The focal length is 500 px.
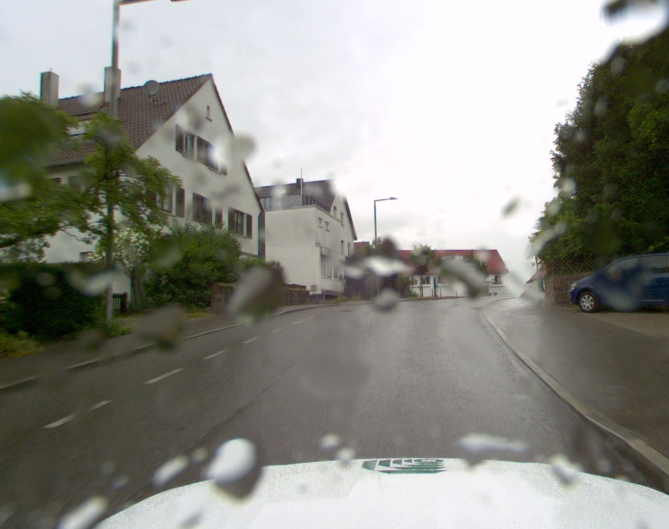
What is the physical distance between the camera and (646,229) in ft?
45.8

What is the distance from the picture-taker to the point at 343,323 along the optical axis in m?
14.2

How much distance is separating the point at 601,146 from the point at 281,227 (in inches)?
1037

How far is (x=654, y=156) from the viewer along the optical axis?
13.3m

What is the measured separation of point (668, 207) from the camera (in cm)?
1314

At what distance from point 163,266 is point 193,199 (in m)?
6.53

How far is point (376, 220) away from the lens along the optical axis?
4109 cm

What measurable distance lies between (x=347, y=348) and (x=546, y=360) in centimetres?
375

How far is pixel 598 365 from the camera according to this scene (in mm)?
6856

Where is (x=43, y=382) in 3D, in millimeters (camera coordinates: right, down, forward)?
(-3944, 1604, 7478)

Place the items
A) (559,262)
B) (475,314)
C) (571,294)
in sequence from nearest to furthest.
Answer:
1. (571,294)
2. (475,314)
3. (559,262)

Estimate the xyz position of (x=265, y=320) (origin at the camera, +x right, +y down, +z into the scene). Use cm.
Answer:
(-202, 169, 1576)

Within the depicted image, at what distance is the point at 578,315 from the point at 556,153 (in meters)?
7.39

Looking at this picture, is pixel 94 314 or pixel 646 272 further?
pixel 646 272

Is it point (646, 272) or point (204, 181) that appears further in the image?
point (204, 181)

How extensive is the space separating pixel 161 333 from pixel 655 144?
45.2ft

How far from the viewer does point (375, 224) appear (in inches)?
1619

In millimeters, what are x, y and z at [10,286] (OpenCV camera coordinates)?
(-7017, 484, 12056)

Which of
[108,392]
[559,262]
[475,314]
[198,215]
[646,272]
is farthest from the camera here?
[198,215]

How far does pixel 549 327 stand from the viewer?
1116 centimetres

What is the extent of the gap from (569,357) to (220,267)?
13792 mm

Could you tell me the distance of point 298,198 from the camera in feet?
126

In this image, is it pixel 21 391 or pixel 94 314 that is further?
pixel 94 314
